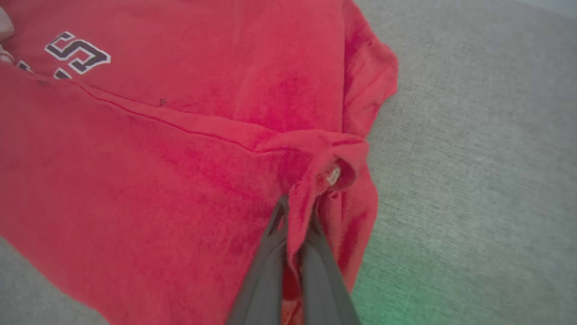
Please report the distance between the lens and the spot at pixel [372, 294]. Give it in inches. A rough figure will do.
4 in
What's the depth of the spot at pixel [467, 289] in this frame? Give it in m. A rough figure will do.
0.10 m
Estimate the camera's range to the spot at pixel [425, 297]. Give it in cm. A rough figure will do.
10 cm
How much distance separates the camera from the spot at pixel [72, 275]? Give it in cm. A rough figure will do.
11 cm
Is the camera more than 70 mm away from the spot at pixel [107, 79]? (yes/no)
yes
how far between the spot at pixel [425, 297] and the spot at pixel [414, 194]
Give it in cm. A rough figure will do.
5 cm
